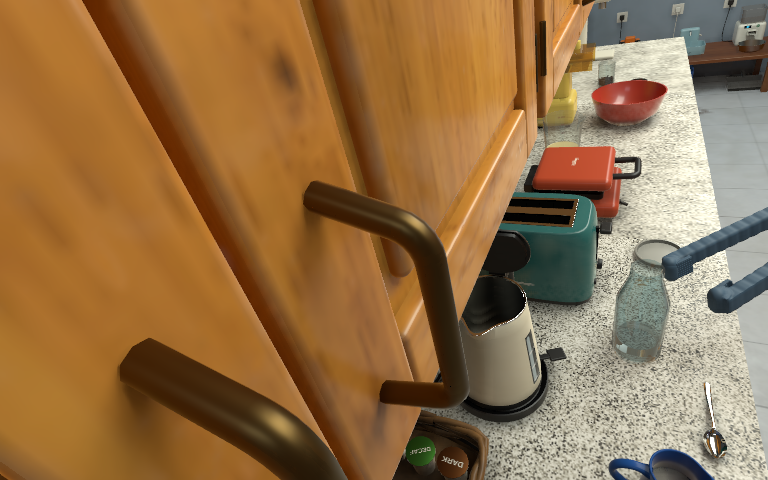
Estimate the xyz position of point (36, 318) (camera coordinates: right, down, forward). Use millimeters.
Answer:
(-52, 12, 64)

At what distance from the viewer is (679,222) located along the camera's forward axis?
1.05 metres

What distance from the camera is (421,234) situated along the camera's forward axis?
106 millimetres

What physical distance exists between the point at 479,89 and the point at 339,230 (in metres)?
0.16

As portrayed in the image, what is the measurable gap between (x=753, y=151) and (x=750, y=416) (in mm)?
2927

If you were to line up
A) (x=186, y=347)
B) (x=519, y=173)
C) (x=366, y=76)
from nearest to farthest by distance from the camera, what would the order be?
1. (x=186, y=347)
2. (x=366, y=76)
3. (x=519, y=173)

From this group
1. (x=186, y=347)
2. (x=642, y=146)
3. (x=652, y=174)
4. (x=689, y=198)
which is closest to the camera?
(x=186, y=347)

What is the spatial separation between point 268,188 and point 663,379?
2.819ft

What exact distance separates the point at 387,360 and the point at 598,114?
5.453 feet

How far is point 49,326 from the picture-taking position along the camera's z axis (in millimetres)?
65

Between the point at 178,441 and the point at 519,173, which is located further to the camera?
the point at 519,173

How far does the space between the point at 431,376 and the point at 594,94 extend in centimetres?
168.0

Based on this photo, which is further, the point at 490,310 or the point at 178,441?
the point at 490,310

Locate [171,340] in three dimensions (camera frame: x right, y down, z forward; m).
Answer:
(-0.042, 0.020, 0.084)

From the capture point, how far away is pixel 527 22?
333 mm

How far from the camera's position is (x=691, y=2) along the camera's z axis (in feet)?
11.87

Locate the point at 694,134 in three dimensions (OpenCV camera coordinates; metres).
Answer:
(0.997, -0.339, 1.372)

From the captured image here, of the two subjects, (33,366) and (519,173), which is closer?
(33,366)

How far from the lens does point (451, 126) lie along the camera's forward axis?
212mm

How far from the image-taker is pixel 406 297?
0.20 meters

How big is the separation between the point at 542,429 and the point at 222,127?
77.8 centimetres

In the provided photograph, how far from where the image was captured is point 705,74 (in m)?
3.87

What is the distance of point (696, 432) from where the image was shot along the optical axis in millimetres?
663
